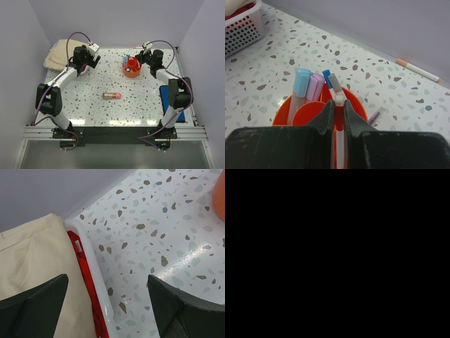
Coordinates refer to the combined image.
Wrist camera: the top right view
the blue-capped pen located at x=327, y=75 offset left or right - Left by 20 mm.
range to the orange tub located at x=281, y=113 from gripper tips - 128 mm.
tool tip to the pink marker located at x=315, y=86 along axis - 57 mm.
distance from fingertips to the grey-capped pen located at x=334, y=83 - 74 mm.
fingertips → the blue marker located at x=301, y=84 - 91 mm.
